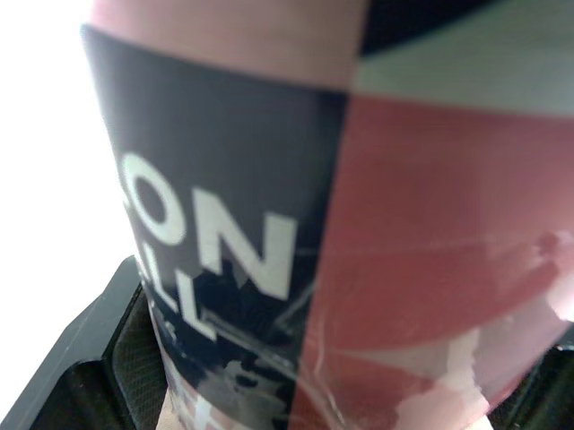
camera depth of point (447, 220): 1.5 in
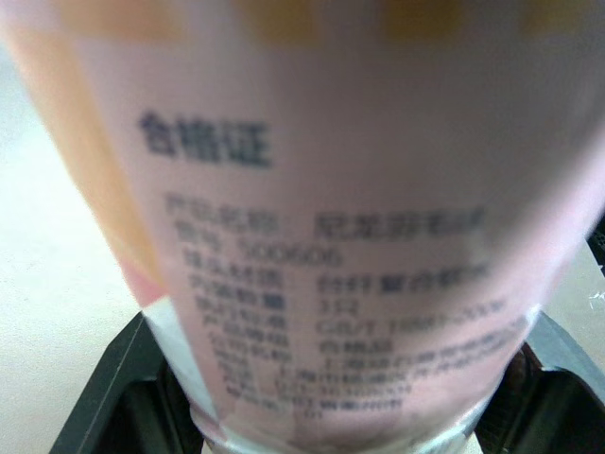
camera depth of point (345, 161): 1.6 in
